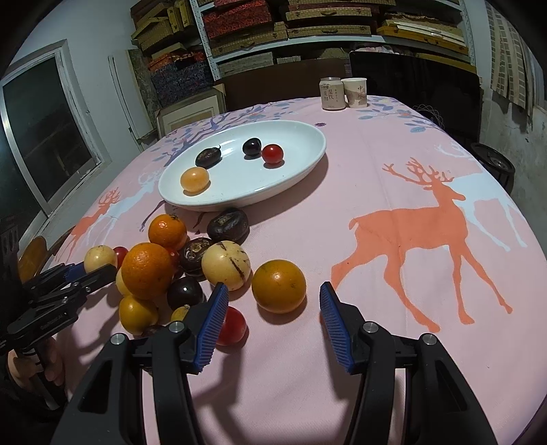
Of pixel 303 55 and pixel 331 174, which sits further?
pixel 303 55

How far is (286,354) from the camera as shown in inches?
4.87

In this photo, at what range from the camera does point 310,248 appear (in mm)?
185

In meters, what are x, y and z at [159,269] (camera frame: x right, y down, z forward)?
(-0.087, 0.027, 0.141)

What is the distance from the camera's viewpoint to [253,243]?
8.02 inches

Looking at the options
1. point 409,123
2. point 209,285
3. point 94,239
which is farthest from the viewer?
point 409,123

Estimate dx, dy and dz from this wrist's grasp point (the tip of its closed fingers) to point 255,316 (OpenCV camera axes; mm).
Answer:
(-15, 26, 20)

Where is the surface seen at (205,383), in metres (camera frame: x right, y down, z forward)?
(-0.049, 0.106, 0.115)

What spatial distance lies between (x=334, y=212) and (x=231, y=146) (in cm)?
26.1

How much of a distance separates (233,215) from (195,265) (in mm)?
61

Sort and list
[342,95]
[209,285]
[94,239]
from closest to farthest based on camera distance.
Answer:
1. [209,285]
2. [94,239]
3. [342,95]

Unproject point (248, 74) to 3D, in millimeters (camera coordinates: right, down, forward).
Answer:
(-179, -1070, 1113)

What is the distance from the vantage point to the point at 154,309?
15.1cm

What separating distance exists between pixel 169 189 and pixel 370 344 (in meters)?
0.303

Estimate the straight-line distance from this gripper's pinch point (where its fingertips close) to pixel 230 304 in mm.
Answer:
53

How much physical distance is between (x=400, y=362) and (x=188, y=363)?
0.080m

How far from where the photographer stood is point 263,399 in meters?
0.103

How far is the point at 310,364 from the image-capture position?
0.115 m

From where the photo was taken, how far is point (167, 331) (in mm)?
70

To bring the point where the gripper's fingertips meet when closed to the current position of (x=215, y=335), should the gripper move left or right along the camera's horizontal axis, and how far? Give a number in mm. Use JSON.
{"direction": "left", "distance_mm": 30}

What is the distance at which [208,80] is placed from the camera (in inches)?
48.44

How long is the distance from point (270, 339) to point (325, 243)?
0.311 ft

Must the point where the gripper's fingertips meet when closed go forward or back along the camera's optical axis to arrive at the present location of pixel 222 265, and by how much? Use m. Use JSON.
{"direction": "forward", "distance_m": 0.024}

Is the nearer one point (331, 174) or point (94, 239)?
point (331, 174)

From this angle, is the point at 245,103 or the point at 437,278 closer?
the point at 437,278

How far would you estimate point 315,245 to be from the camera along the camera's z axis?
0.608 ft

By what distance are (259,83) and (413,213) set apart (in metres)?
1.398
